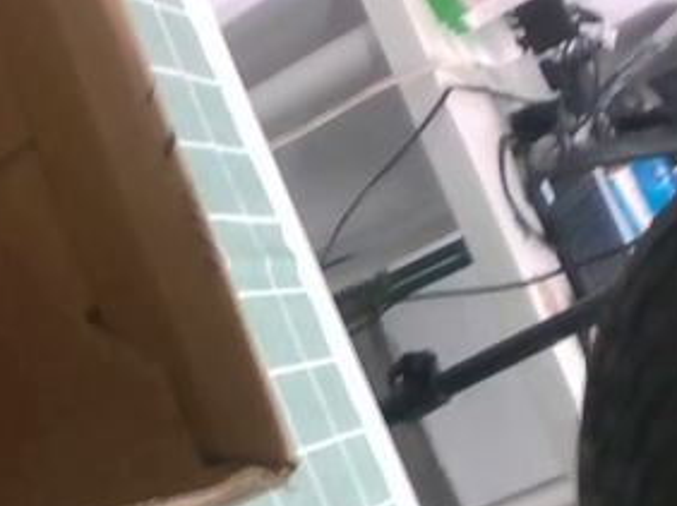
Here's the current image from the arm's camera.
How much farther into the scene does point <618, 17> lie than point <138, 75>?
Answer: roughly 1267 millimeters
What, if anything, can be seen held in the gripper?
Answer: Nothing can be seen held
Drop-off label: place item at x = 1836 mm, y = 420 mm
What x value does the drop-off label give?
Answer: 1836 mm
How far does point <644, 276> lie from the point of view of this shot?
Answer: roughly 142 millimeters
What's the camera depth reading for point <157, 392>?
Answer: roughly 343 millimeters
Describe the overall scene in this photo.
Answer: The view is tilted, with part of a brown cardboard container filling the left side beside a pale green surface marked with white grid lines. Beyond it are a pale bench or ledge, dark cables and a black pole. Cluttered black equipment and a blue and white item sit at the upper right, with a dark, blurry shape at the right edge.
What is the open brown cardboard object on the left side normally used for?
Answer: Storing or shipping things
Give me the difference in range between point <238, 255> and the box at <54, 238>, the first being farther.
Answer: roughly 292 millimeters
